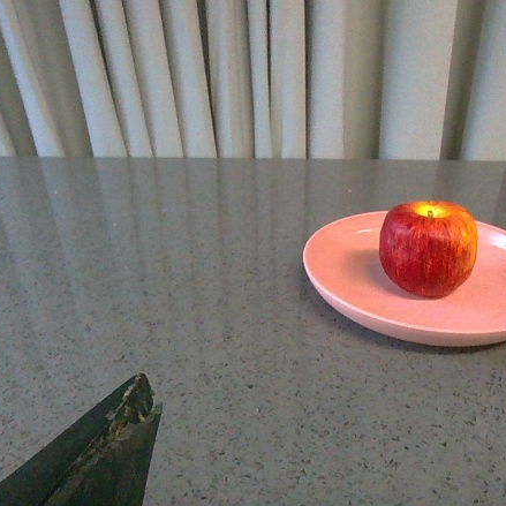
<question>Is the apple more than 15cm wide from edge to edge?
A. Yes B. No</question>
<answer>B</answer>
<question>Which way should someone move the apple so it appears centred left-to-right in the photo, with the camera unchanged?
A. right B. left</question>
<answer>B</answer>
